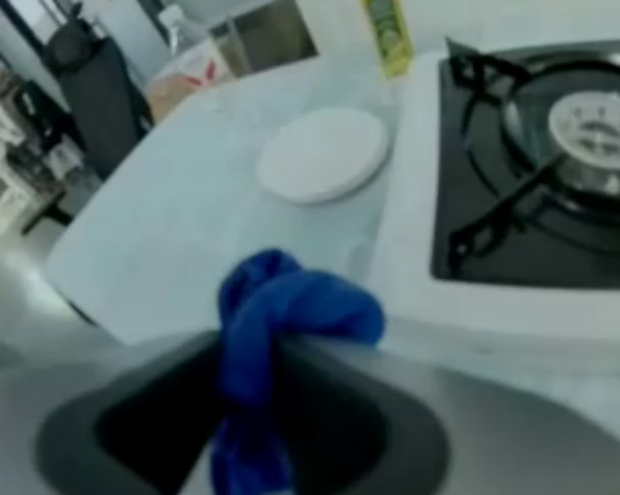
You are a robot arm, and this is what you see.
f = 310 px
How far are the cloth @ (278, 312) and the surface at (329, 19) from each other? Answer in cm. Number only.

116.1

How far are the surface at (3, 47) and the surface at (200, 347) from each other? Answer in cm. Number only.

402.3

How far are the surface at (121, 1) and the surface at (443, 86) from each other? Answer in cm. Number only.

210.9

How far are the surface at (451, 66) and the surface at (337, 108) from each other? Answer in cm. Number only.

17.2

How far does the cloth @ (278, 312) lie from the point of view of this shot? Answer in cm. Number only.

11.2

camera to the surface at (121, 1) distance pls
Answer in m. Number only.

1.251

